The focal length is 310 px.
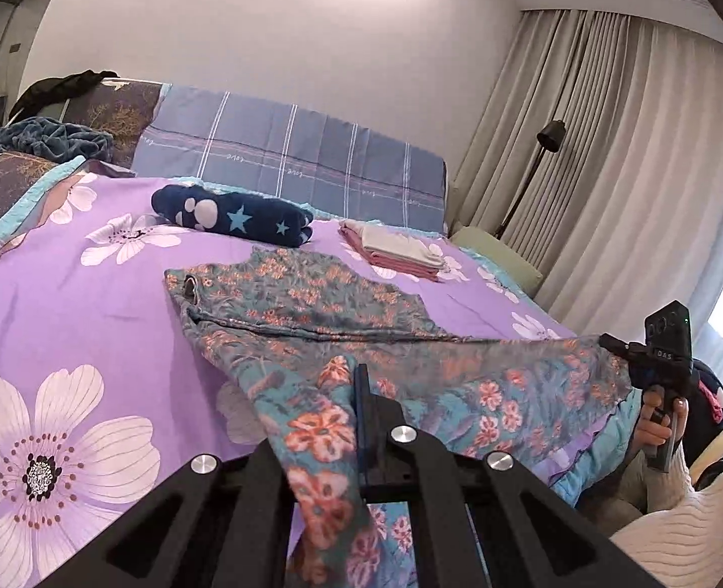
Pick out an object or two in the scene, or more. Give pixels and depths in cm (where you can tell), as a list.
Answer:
- floor lamp [546,145]: 117.6 cm
- blue checked pillow [295,155]: 118.4 cm
- purple flowered bedspread [68,311]

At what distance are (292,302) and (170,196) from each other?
427 mm

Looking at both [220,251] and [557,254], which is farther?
[557,254]

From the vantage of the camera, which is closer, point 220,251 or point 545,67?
point 220,251

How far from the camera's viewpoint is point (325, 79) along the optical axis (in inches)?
50.11

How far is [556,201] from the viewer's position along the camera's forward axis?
128.4 centimetres

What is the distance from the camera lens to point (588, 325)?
3.813ft

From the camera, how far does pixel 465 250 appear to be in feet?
4.333

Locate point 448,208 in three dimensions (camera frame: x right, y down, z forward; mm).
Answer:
(504, -493, 1705)

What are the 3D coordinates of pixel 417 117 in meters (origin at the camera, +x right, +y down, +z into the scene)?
(0.332, -1.029, 1.578)

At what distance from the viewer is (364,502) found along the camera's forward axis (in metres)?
0.069

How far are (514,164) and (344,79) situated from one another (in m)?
1.054

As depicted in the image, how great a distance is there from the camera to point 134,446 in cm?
18.6

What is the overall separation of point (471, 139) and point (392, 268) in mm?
1597

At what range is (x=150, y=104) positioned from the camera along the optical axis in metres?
0.871

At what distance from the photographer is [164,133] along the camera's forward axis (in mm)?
878

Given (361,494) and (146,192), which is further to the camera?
(146,192)

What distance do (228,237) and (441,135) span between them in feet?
5.291
